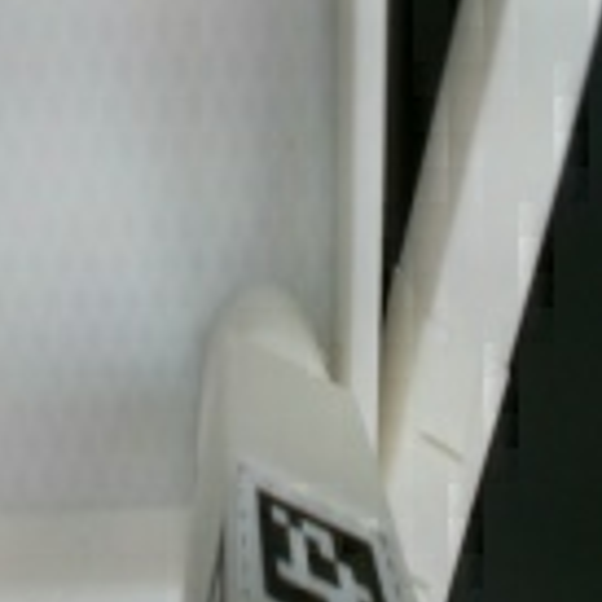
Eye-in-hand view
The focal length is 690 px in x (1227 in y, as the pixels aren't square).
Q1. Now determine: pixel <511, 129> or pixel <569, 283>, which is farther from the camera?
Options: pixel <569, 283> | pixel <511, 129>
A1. pixel <569, 283>

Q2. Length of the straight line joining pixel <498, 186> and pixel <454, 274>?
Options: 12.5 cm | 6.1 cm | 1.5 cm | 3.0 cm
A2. 1.5 cm

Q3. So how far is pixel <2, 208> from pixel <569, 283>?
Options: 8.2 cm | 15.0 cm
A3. 15.0 cm

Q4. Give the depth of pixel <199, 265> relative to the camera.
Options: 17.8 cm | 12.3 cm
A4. 17.8 cm

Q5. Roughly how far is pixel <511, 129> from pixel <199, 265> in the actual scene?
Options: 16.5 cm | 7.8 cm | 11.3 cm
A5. 7.8 cm

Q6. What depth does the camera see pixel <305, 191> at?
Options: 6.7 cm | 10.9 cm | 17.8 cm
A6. 17.8 cm

